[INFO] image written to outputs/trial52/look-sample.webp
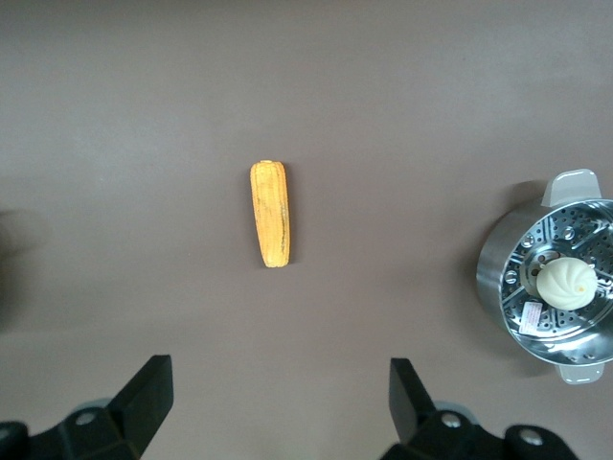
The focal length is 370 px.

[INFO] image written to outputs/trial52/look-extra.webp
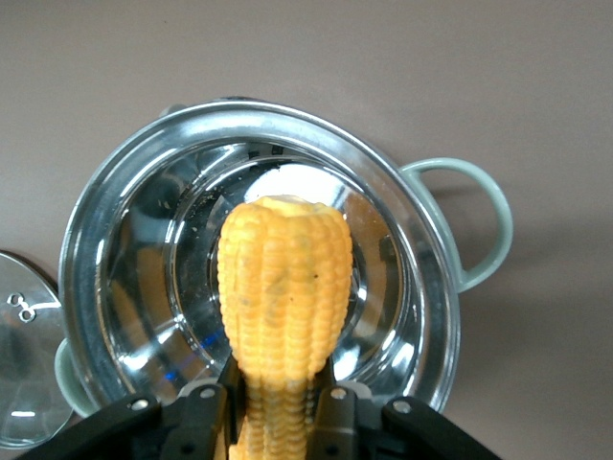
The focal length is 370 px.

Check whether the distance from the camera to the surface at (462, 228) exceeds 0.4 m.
no
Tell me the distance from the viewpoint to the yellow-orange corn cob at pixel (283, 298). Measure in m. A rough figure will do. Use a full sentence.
The z-distance from the camera to the yellow-orange corn cob at pixel (283, 298) is 0.12 m.
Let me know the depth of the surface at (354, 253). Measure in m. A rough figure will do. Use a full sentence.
The distance between the lens and the surface at (354, 253) is 0.29 m.
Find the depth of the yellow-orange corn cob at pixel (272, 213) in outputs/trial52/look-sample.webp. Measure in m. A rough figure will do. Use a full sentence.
Relative to the camera, the yellow-orange corn cob at pixel (272, 213) in outputs/trial52/look-sample.webp sits at a depth of 0.53 m.
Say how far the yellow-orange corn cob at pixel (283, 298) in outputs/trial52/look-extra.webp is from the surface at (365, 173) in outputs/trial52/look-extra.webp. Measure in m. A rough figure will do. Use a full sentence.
Measured point to point, the yellow-orange corn cob at pixel (283, 298) in outputs/trial52/look-extra.webp and the surface at (365, 173) in outputs/trial52/look-extra.webp are 0.09 m apart.
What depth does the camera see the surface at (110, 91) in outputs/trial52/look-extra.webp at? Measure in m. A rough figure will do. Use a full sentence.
The distance from the camera to the surface at (110, 91) in outputs/trial52/look-extra.webp is 0.36 m.
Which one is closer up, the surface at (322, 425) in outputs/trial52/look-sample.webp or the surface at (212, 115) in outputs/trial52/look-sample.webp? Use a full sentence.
Between the surface at (322, 425) in outputs/trial52/look-sample.webp and the surface at (212, 115) in outputs/trial52/look-sample.webp, the one that comes first in depth is the surface at (212, 115) in outputs/trial52/look-sample.webp.
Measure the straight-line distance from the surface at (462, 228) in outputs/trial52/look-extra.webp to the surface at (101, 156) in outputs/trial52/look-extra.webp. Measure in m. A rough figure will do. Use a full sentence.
The segment joining the surface at (462, 228) in outputs/trial52/look-extra.webp and the surface at (101, 156) in outputs/trial52/look-extra.webp has a length of 0.34 m.
